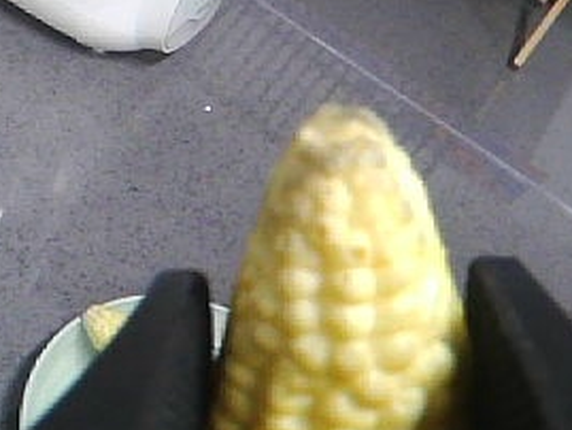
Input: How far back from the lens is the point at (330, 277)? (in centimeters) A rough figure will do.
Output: ~11 centimeters
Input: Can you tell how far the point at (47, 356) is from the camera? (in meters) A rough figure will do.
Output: ~0.58 meters
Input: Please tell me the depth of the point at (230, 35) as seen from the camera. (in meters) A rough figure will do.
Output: ~0.96 meters
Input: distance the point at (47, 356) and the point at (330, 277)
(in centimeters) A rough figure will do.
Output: ~50 centimeters
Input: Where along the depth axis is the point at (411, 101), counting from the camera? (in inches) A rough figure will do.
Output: ~40 inches
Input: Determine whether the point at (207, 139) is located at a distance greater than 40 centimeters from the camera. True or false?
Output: true
